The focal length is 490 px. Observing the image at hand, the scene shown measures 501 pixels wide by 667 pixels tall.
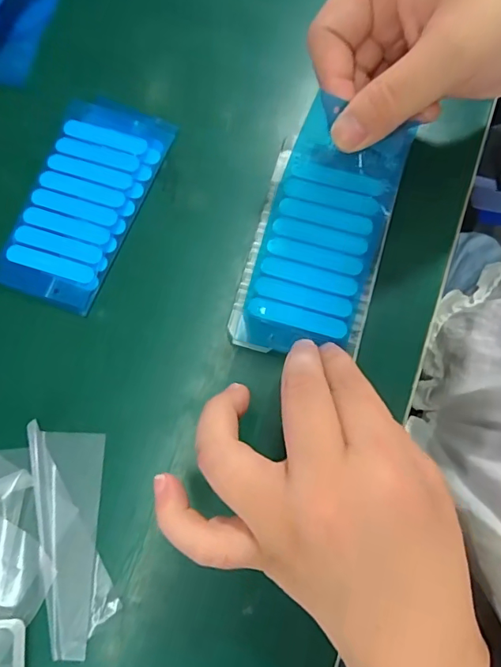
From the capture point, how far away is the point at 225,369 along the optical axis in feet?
0.829

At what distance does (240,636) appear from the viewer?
0.745 ft

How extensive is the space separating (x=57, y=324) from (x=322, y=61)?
0.182 m

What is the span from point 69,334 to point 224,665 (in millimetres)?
183

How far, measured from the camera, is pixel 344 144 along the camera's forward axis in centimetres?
22.1

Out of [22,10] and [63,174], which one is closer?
[63,174]

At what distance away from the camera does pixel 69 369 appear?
0.255 metres

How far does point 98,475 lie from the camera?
9.44 inches

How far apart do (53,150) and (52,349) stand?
0.119 m

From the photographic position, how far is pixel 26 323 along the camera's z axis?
0.852 ft

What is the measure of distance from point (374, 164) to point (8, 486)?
0.764 feet

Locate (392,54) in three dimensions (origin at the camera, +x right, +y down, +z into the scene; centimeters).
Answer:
(6.6, -13.1, 23.5)

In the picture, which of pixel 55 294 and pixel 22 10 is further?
pixel 22 10

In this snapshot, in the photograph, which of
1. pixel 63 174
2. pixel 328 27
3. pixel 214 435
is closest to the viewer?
pixel 214 435

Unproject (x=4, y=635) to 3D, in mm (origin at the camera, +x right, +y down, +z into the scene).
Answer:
(-113, 139, 215)

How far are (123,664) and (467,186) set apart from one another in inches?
12.13

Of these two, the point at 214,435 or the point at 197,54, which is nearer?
the point at 214,435

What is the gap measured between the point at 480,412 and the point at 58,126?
0.292 meters

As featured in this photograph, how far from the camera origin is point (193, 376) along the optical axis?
9.99 inches

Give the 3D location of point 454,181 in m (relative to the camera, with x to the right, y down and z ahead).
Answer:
(0.116, -0.086, 0.286)

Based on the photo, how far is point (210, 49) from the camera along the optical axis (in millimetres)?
303

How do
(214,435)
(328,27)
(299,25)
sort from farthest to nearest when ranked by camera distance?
(299,25), (328,27), (214,435)

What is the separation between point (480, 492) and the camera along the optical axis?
0.731 feet
